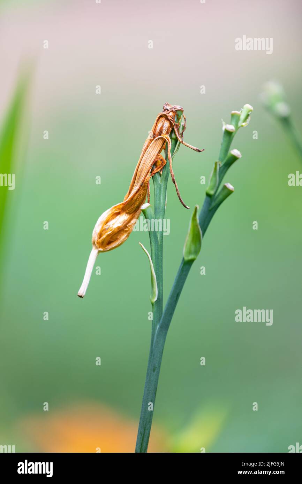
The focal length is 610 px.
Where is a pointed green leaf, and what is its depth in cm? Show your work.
Position in the image: (193, 238)
Edge pixels: (190, 260), (197, 205)
Span in the image = sqrt((197 - 190)^2 + (260 - 205)^2) = 55 px
Actual span: about 1.6 cm
Distance from the camera = focal length * actual span / span in the image = 610 * 1.6 / 55 = 17.7 cm
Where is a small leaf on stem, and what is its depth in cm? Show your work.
Position in the image: (152, 277)
Edge pixels: (140, 242), (153, 303)
Span in the image = sqrt((153 - 140)^2 + (303 - 242)^2) = 62 px
Actual span: about 1.9 cm
Distance from the camera = focal length * actual span / span in the image = 610 * 1.9 / 62 = 18.7 cm
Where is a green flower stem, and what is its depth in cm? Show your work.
Position in the image: (183, 266)
Edge pixels: (135, 450), (247, 104)
Span in the image = sqrt((247 - 135)^2 + (450 - 104)^2) = 364 px
Actual span: about 10.7 cm
Distance from the camera = focal length * actual span / span in the image = 610 * 10.7 / 364 = 17.9 cm
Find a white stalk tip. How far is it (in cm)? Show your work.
Position in the image: (88, 272)
Edge pixels: (80, 297), (95, 247)
Span in the image = sqrt((95 - 80)^2 + (297 - 247)^2) = 52 px
Actual span: about 1.6 cm
Distance from the camera = focal length * actual span / span in the image = 610 * 1.6 / 52 = 18.8 cm
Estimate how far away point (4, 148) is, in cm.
17.5
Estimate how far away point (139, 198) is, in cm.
19.0
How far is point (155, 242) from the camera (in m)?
0.184
